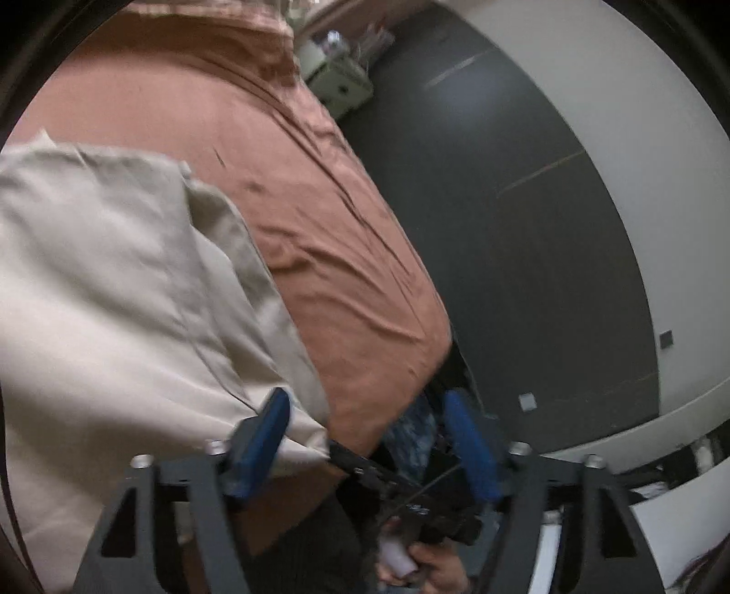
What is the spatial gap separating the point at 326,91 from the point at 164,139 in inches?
44.57

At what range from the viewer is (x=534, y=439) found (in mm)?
1258

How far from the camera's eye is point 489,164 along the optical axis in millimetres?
1018

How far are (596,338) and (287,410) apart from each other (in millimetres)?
1381

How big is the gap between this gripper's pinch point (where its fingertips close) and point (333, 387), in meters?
0.204

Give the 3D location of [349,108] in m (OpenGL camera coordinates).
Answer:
(-0.095, 1.104, -1.194)

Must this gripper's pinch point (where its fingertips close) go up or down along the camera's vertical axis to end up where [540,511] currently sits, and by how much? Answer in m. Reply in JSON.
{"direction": "down", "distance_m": 0.019}

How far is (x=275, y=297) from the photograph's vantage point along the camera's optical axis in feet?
0.942

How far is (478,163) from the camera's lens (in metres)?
1.042

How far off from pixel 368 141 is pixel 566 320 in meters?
1.312

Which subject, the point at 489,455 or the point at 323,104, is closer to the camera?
the point at 489,455

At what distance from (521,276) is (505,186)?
1.334 feet

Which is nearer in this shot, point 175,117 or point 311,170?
point 175,117

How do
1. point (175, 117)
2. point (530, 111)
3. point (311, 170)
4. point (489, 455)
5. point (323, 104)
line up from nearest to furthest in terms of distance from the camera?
1. point (489, 455)
2. point (175, 117)
3. point (311, 170)
4. point (530, 111)
5. point (323, 104)

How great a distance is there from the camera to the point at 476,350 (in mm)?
1317

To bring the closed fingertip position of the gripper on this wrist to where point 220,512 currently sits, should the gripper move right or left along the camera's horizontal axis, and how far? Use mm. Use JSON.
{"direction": "left", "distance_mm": 36}

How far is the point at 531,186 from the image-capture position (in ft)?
3.138

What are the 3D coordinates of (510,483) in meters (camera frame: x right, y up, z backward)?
(0.044, -0.051, -0.065)

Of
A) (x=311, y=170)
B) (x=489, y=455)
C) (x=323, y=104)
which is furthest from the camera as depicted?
(x=323, y=104)

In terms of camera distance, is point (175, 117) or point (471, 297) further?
point (471, 297)

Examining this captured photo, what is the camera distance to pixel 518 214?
1027mm

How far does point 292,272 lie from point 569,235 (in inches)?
45.74

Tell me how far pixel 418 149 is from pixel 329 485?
1.359 metres

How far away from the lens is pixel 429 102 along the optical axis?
1037 mm

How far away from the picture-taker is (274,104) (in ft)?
1.403

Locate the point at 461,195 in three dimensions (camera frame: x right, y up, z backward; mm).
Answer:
(427, 545, -1134)

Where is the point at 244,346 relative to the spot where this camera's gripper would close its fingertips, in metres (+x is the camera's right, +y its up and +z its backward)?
(-0.107, 0.008, -0.096)
